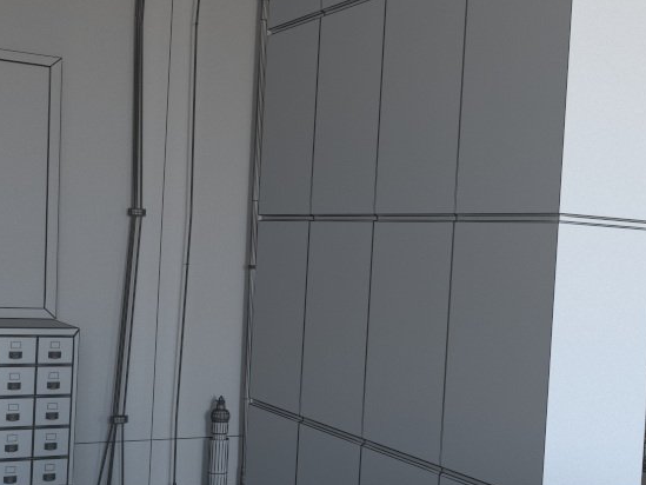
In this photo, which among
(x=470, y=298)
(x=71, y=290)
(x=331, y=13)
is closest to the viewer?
(x=470, y=298)

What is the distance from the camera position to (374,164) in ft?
12.5

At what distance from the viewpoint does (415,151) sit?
11.7 ft

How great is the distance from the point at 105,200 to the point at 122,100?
0.58 m

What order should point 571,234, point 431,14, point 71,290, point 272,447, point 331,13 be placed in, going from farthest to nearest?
point 71,290, point 272,447, point 331,13, point 431,14, point 571,234

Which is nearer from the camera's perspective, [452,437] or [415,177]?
[452,437]

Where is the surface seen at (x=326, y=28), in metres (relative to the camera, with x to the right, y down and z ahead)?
(0.02, -0.85, 4.20)

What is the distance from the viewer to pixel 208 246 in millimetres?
6288

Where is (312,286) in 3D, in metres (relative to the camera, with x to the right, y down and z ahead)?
(-0.04, 0.18, 4.20)

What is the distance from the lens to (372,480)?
12.2 feet

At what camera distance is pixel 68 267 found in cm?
590

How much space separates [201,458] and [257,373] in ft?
6.13

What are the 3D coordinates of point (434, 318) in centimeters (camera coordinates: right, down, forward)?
(37, 25, 341)

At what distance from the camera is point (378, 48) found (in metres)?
3.83

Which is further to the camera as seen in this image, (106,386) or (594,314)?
(106,386)

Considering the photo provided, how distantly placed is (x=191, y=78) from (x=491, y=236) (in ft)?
11.3

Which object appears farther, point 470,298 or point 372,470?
point 372,470

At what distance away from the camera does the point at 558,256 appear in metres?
2.90

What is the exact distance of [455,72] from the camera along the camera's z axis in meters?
3.38

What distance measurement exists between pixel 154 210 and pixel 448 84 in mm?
3062

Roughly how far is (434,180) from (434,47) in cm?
45

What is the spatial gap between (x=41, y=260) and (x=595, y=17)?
144 inches

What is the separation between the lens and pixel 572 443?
294 centimetres
